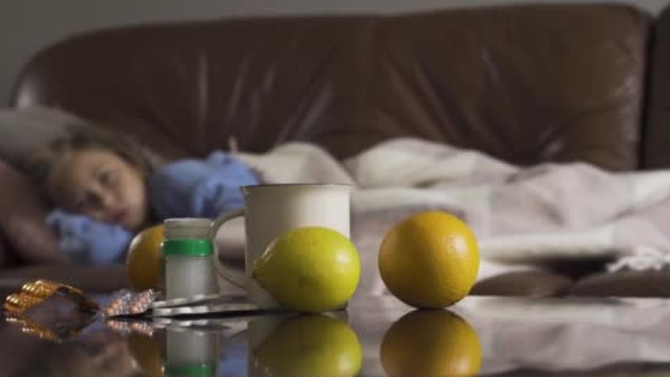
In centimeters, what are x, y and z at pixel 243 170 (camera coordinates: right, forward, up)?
(-20, 201, 4)

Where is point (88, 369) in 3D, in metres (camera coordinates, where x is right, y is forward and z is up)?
(-0.13, 0.48, -0.10)

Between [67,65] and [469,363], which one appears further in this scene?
[67,65]

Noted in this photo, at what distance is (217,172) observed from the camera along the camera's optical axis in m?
1.97

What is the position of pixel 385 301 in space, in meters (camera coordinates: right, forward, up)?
(0.05, 0.98, -0.12)

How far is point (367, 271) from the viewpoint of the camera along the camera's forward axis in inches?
58.4

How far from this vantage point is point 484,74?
2.15 meters

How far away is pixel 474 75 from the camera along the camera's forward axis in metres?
2.15

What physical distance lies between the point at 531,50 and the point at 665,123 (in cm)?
34

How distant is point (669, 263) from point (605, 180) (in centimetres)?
35

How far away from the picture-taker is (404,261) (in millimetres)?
815

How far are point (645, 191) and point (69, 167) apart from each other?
1.21m

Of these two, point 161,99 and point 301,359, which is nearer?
point 301,359

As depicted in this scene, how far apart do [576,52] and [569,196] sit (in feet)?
1.49

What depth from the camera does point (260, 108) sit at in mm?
2246

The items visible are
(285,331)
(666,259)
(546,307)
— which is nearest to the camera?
(285,331)

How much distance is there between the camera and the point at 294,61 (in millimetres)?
2262

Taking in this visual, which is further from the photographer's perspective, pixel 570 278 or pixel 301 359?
pixel 570 278

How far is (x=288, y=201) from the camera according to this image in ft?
2.67

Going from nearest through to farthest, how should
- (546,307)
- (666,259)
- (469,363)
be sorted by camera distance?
(469,363)
(546,307)
(666,259)

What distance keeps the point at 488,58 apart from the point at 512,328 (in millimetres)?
1530

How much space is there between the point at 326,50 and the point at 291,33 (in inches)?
4.5

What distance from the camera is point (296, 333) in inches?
25.2
